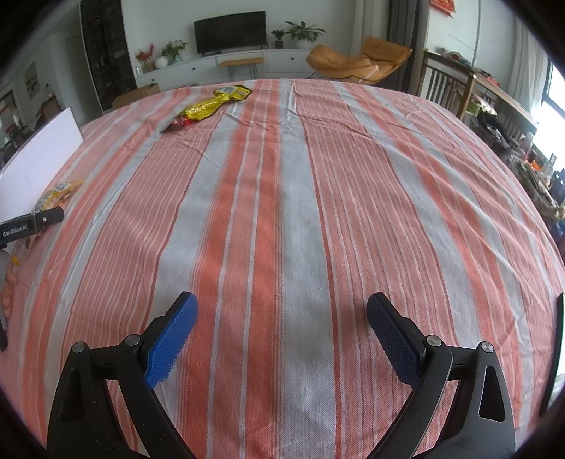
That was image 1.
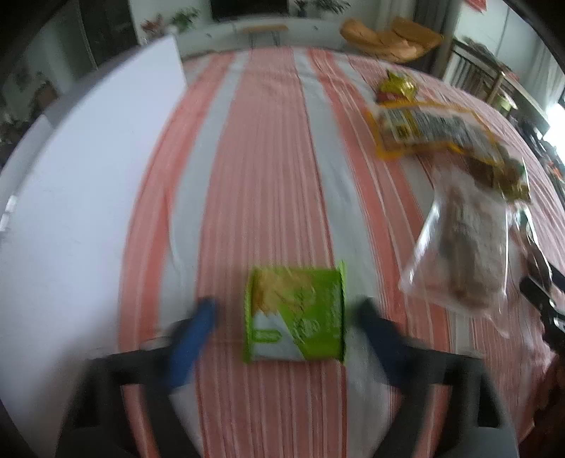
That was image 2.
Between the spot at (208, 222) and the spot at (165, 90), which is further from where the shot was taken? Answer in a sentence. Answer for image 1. The spot at (165, 90) is farther.
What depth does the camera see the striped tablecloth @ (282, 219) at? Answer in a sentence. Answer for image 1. I'd estimate 15.2cm.
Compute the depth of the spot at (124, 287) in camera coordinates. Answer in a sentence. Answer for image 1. The depth is 11.9cm.
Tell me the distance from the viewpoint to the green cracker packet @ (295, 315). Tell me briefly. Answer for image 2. Depth: 10.3cm.
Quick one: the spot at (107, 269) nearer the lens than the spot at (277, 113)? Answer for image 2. Yes.
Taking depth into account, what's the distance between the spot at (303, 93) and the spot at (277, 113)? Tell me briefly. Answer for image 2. Roughly 6.3cm.
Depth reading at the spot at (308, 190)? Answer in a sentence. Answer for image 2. The spot at (308, 190) sits about 15.4cm away.
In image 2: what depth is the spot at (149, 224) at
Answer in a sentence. The depth is 14.2cm.
